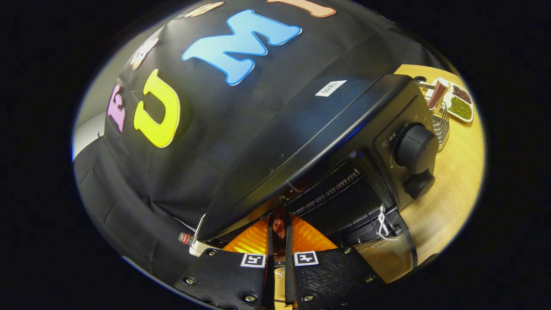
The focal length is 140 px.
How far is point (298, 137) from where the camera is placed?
0.11 m

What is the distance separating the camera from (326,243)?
0.08 meters

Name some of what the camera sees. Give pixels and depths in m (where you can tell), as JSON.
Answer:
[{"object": "electric oven", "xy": [345, 128], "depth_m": 0.068}, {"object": "white dish", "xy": [458, 103]}]

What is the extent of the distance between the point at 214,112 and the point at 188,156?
251 mm

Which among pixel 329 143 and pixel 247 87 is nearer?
pixel 329 143

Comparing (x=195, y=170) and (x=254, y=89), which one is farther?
(x=195, y=170)

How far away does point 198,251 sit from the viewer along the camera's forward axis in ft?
0.69

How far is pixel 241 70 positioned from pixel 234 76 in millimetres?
30

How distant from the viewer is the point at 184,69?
0.29 m

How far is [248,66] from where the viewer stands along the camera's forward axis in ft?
1.06

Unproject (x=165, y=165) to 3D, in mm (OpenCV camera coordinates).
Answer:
(-511, 42, 489)

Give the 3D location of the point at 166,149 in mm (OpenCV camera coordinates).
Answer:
(-470, -40, 453)

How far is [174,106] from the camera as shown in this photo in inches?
13.95

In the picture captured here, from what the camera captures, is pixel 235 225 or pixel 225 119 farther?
pixel 225 119

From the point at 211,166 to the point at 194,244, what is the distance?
1.226 ft

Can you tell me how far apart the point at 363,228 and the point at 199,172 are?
60.8 cm

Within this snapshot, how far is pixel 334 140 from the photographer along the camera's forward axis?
0.229 ft

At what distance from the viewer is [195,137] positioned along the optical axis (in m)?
0.44
